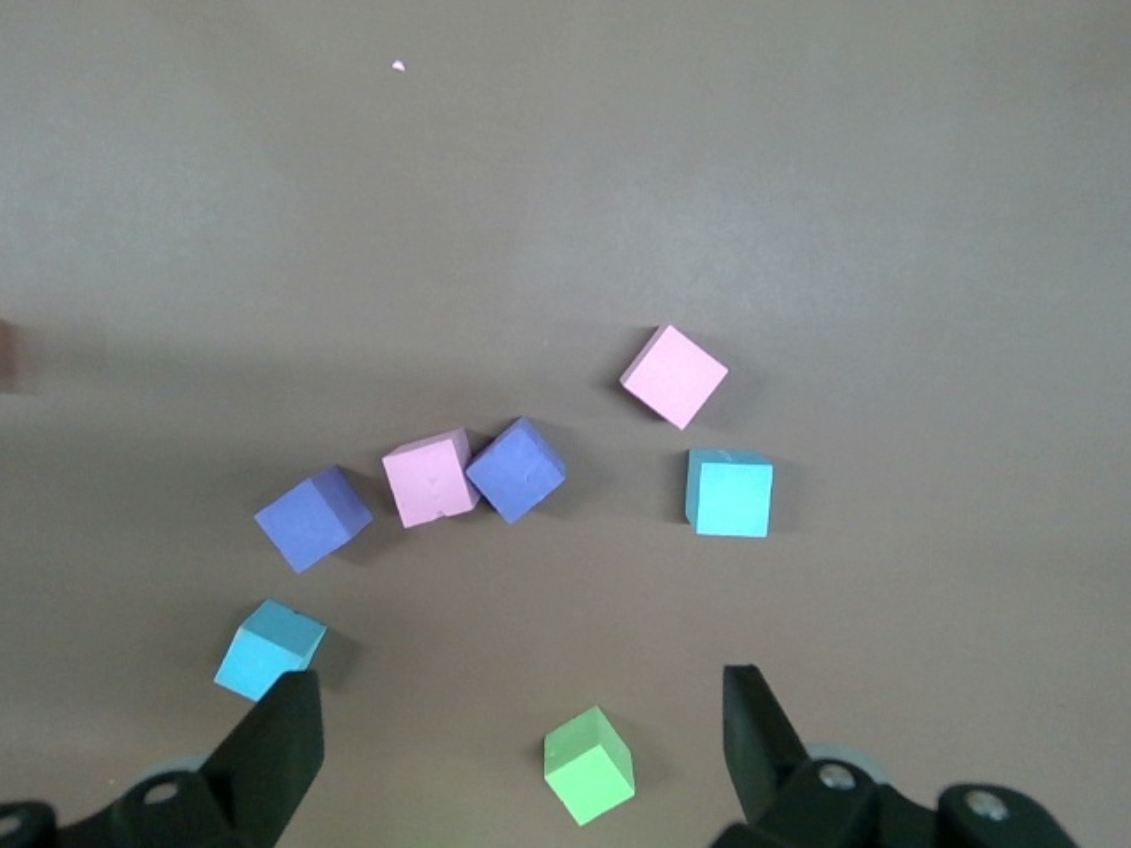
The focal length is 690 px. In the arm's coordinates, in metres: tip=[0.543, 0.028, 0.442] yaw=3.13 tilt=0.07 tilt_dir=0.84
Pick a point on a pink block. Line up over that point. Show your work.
Pink block: pixel (674, 375)
Spot straight below the gripper: (574, 410)
Error right in the image ≈ 0.081 m
Error up in the image ≈ 0.036 m
Image right, in the arm's axes = (cos(yaw), sin(yaw)) = (cos(3.13), sin(3.13)) = (-1.000, 0.012)
Image up, in the arm's axes = (-sin(yaw), cos(yaw)) = (-0.012, -1.000)
Move = error right × image right + error up × image up = 0.081 × (-1.000, 0.012) + 0.036 × (-0.012, -1.000) = (-0.081, -0.035) m
New position = tip + move = (0.543, 0.028) + (-0.081, -0.035) = (0.462, -0.007) m
Distance to move = √((-0.081)² + (-0.035)²) = 0.088 m
Lined up before moving (within 0.02 m)? 0.088 ≥ 0.02, so no
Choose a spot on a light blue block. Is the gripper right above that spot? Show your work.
Light blue block: pixel (728, 481)
Spot straight below the gripper: (574, 410)
Error right in the image ≈ 0.127 m
Error up in the image ≈ -0.051 m
Image right, in the arm's axes = (cos(yaw), sin(yaw)) = (cos(3.13), sin(3.13)) = (-1.000, 0.012)
Image up, in the arm's axes = (-sin(yaw), cos(yaw)) = (-0.012, -1.000)
Move = error right × image right + error up × image up = 0.127 × (-1.000, 0.012) + (-0.051) × (-0.012, -1.000) = (-0.126, 0.053) m
New position = tip + move = (0.543, 0.028) + (-0.126, 0.053) = (0.417, 0.081) m
Distance to move = √((-0.126)² + 0.053²) = 0.137 m
Lined up (within 0.02 m)? 0.137 ≥ 0.02, so no
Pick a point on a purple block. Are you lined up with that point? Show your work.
Purple block: pixel (320, 513)
Spot straight below the gripper: (574, 410)
Error right in the image ≈ -0.208 m
Error up in the image ≈ -0.075 m
Image right, in the arm's axes = (cos(yaw), sin(yaw)) = (cos(3.13), sin(3.13)) = (-1.000, 0.012)
Image up, in the arm's axes = (-sin(yaw), cos(yaw)) = (-0.012, -1.000)
Move = error right × image right + error up × image up = -0.208 × (-1.000, 0.012) + (-0.075) × (-0.012, -1.000) = (0.209, 0.073) m
New position = tip + move = (0.543, 0.028) + (0.209, 0.073) = (0.752, 0.101) m
Distance to move = √(0.209² + 0.073²) = 0.221 m
Lined up (within 0.02 m)? 0.221 ≥ 0.02, so no
